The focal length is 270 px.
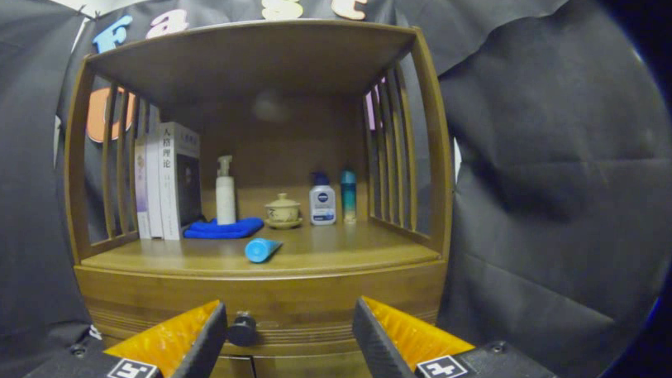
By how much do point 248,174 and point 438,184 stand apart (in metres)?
0.460

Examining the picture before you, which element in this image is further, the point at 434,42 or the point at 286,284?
the point at 434,42

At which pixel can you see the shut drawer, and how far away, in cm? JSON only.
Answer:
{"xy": [262, 310], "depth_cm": 28.4}

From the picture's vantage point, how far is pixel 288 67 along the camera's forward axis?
462mm

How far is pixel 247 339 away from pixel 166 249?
239mm

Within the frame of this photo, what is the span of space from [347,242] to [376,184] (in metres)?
0.240

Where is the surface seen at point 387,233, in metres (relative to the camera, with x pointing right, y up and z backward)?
(0.101, -0.097, -0.501)

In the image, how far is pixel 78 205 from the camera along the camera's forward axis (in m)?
0.252

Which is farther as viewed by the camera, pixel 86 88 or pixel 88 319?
pixel 88 319

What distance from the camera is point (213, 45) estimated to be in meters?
0.324

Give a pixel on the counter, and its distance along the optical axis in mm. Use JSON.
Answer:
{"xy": [333, 248], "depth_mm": 409}

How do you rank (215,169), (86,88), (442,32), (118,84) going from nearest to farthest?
1. (86,88)
2. (118,84)
3. (215,169)
4. (442,32)

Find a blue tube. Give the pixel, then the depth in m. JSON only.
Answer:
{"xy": [262, 250], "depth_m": 0.332}

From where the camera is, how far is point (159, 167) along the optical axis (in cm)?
44.2

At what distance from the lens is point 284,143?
653mm

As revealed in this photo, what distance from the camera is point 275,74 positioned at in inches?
19.49

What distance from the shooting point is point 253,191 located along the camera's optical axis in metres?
0.637

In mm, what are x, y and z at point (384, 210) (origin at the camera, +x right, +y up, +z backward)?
(107, -52, -574)

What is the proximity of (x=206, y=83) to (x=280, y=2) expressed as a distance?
90.0 cm

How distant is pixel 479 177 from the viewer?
85.3 centimetres
